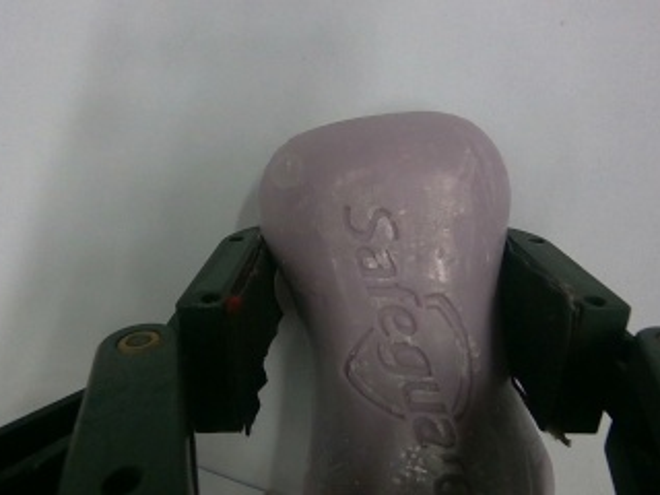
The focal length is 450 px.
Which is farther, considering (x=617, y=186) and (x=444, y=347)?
(x=617, y=186)

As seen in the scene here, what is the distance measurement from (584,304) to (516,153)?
0.056m

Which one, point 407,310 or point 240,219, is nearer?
point 407,310

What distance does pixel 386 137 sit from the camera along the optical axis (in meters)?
0.081

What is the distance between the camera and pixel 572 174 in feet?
0.361

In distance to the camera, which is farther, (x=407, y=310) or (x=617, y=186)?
(x=617, y=186)

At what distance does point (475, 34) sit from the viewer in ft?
0.364

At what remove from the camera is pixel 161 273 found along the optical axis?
0.380 ft

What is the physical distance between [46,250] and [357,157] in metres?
0.089

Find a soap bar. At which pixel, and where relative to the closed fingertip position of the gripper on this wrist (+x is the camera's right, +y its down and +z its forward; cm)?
(399, 310), offset (-0.1, 0.3, -3.7)

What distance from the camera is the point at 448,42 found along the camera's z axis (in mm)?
111

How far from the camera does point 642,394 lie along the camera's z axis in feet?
0.195

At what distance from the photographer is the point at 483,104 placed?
0.364 ft

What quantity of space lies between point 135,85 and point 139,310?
58 millimetres

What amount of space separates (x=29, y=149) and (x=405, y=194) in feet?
0.331

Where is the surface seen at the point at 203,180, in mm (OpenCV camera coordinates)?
(-32, -17, 115)

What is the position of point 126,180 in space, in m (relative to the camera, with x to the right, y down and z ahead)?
(-0.052, -0.017, 0.116)

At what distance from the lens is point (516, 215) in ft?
0.364
